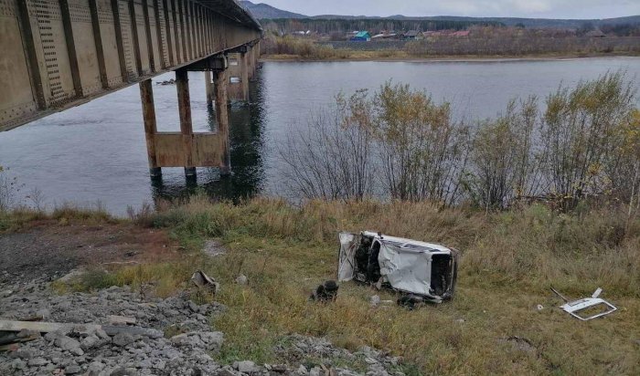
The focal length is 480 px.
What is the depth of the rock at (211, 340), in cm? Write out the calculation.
Opposite edges: (200, 338), (223, 338)
Actual size ≈ 28.9 cm
Size in pixels = 223 - 200 = 23 px
Depth = focal length * actual size / size in pixels = 480 * 28.9 / 23 = 603.1 cm
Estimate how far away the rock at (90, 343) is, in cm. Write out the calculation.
Opposite edges: (81, 346), (99, 337)
Actual size ≈ 22.4 cm
Size in pixels = sqrt((99 - 81)^2 + (346 - 337)^2) = 20 px
Depth = focal length * actual size / size in pixels = 480 * 22.4 / 20 = 537.6 cm
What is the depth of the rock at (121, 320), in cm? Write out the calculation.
Opposite edges: (106, 319), (136, 321)
Actual size ≈ 39.1 cm
Size in pixels = sqrt((136 - 106)^2 + (321 - 319)^2) = 30 px
Depth = focal length * actual size / size in pixels = 480 * 39.1 / 30 = 625.6 cm
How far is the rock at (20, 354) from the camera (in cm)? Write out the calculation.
Opposite edges: (10, 353), (33, 354)
Actual size ≈ 24.9 cm
Size in pixels = sqrt((33 - 10)^2 + (354 - 353)^2) = 23 px
Depth = focal length * actual size / size in pixels = 480 * 24.9 / 23 = 519.7 cm
